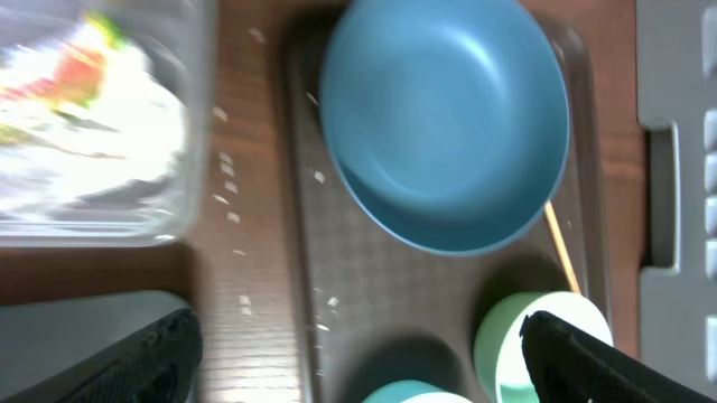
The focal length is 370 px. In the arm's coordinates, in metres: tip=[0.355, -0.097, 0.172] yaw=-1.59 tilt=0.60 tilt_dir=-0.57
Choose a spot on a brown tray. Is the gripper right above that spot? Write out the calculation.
Brown tray: pixel (394, 301)
Where the gripper would land: (276, 258)
Offset right in the picture ≈ 0.094 m
Offset up in the picture ≈ -0.037 m
Picture right, in the arm's axes = (cos(yaw), sin(yaw)) = (cos(-1.59), sin(-1.59)) = (-0.019, -1.000)
Picture up, in the arm's axes = (-sin(yaw), cos(yaw)) = (1.000, -0.019)
Move = offset right * picture right + offset up * picture up = 0.094 * (-0.019, -1.000) + (-0.037) * (1.000, -0.019) = (-0.039, -0.093) m
Target = tip + move = (0.355, -0.097) + (-0.039, -0.093) = (0.316, -0.190) m
Length of the move = sqrt((-0.039)^2 + (-0.093)^2) = 0.101 m
Lined up (within 0.02 m)? 0.101 >= 0.02, so no
